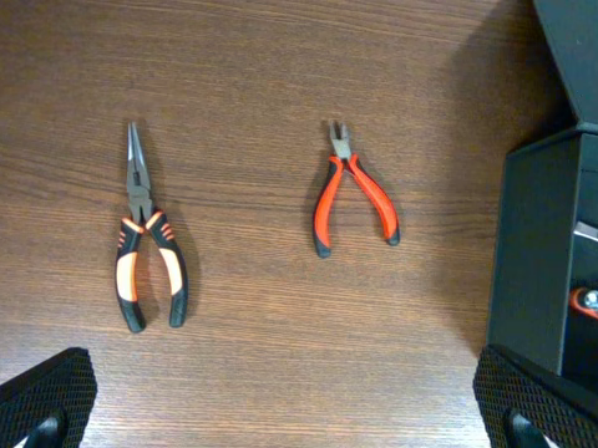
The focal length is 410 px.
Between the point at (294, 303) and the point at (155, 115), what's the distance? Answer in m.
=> They're about 0.194 m apart.
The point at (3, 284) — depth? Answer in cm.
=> That's 31.4 cm.
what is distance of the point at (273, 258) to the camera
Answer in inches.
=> Depth: 13.1 in.
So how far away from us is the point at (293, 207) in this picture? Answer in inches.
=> The point at (293, 207) sits about 13.3 in away.
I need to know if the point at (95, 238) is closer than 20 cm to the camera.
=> Nope
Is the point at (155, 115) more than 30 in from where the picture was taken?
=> Nope
